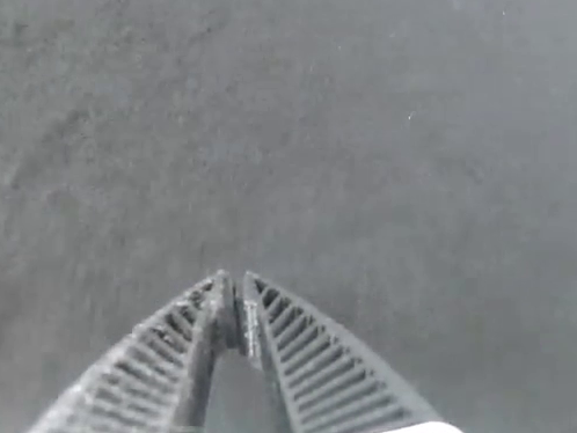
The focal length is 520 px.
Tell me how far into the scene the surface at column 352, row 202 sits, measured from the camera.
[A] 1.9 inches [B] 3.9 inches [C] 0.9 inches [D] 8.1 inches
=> [D] 8.1 inches
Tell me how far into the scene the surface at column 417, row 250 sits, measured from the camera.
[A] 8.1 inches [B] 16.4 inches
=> [A] 8.1 inches
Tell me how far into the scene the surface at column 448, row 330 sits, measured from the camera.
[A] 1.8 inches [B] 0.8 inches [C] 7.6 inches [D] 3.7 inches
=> [C] 7.6 inches
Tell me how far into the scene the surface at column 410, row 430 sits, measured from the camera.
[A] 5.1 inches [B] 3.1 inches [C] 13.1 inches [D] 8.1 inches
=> [B] 3.1 inches
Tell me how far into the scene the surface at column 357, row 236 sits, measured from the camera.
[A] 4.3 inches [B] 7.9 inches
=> [B] 7.9 inches
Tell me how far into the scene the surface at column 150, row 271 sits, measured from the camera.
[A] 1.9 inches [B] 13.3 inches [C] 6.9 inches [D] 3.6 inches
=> [C] 6.9 inches
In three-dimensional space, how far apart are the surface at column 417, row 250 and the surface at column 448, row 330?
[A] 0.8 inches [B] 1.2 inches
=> [B] 1.2 inches
